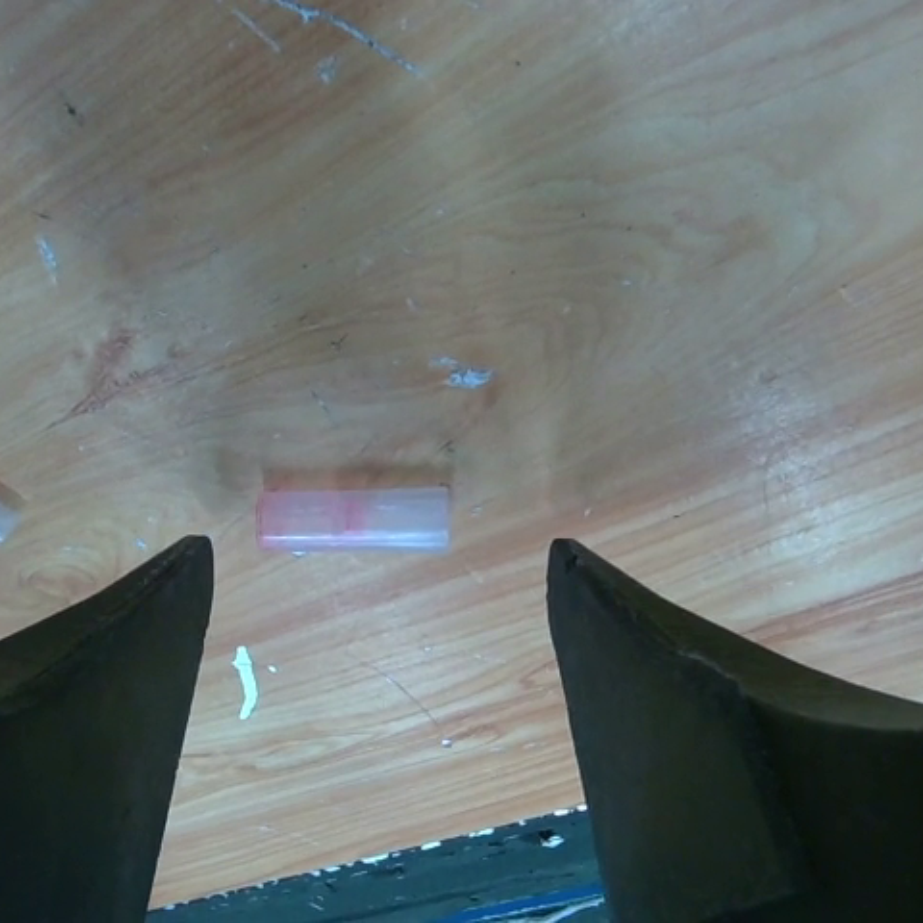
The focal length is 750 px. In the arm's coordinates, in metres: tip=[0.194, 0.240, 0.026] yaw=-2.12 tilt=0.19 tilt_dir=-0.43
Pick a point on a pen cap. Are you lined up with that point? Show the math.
Pen cap: pixel (397, 518)
Where the gripper would land: (353, 545)
Offset right in the picture ≈ 0.009 m
Offset up in the picture ≈ 0.005 m
Picture right, in the arm's axes = (cos(yaw), sin(yaw)) = (cos(-2.12), sin(-2.12)) = (-0.522, -0.853)
Picture up, in the arm's axes = (-sin(yaw), cos(yaw)) = (0.853, -0.522)
Move = offset right × picture right + offset up × picture up = 0.009 × (-0.522, -0.853) + 0.005 × (0.853, -0.522) = (0.000, -0.010) m
Target = tip + move = (0.194, 0.240) + (0.000, -0.010) = (0.194, 0.230) m
Length of the move = √(0.000² + (-0.010)²) = 0.010 m
Lined up (within 0.02 m)? 0.010 < 0.02, so yes
